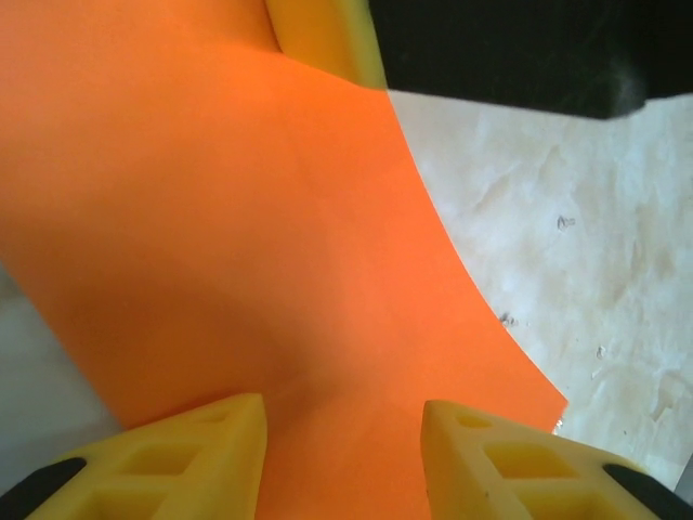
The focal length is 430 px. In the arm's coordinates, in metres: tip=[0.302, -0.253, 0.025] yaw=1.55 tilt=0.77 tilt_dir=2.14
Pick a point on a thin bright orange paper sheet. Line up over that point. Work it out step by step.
Thin bright orange paper sheet: pixel (222, 230)
Where the gripper would land: (309, 401)
Offset right in the picture ≈ -0.022 m
Offset up in the picture ≈ 0.042 m
Picture right, in the arm's axes = (cos(yaw), sin(yaw)) = (cos(1.55), sin(1.55)) = (0.021, 1.000)
Picture up, in the arm's axes = (-sin(yaw), cos(yaw)) = (-1.000, 0.021)
Move = offset right * picture right + offset up * picture up = -0.022 * (0.021, 1.000) + 0.042 * (-1.000, 0.021) = (-0.042, -0.021) m
Target = tip + move = (0.302, -0.253) + (-0.042, -0.021) = (0.260, -0.274) m
Length of the move = sqrt((-0.042)^2 + (-0.021)^2) = 0.047 m
Lined up before the move (within 0.02 m)? 0.047 >= 0.02, so no
